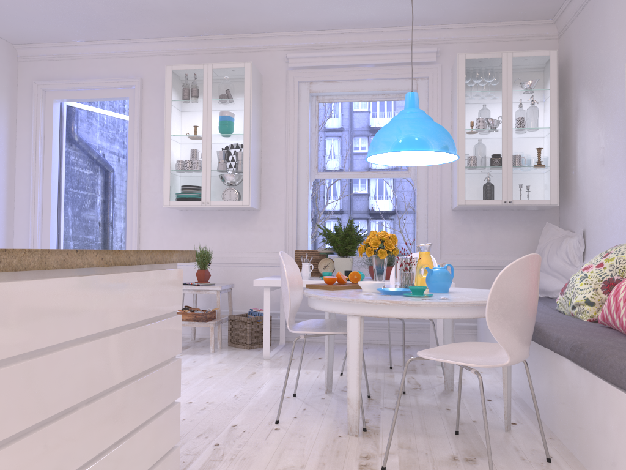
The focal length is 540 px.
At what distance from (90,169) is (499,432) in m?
5.16

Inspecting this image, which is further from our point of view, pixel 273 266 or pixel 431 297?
pixel 273 266

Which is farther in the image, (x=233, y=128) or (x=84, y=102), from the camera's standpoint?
(x=84, y=102)

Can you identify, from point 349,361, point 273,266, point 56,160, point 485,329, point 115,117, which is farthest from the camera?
point 115,117

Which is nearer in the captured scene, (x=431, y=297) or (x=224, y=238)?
(x=431, y=297)

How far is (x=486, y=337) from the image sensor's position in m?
4.30

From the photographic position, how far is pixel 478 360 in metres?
2.11

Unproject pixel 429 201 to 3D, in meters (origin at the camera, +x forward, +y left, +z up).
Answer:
(5.01, -1.08, 0.31)

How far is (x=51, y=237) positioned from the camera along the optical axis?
560 cm

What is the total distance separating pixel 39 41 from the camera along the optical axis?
5466 mm

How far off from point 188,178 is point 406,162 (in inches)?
86.8

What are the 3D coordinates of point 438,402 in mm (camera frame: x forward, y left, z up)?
(3054, -704, -942)

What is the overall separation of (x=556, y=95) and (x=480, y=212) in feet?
3.80

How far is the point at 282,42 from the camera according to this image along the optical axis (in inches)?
206

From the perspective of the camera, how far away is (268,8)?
4672mm

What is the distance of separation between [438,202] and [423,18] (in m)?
1.65

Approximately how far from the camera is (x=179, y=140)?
16.2ft

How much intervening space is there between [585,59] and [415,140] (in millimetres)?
2111

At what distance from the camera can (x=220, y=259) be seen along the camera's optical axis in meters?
5.25

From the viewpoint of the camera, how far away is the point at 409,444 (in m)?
2.38

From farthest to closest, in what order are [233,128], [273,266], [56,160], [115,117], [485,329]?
[115,117] > [56,160] > [273,266] > [233,128] > [485,329]

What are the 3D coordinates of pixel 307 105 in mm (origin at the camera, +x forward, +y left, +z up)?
(5236, 50, 1249)

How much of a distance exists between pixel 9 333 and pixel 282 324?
384 centimetres
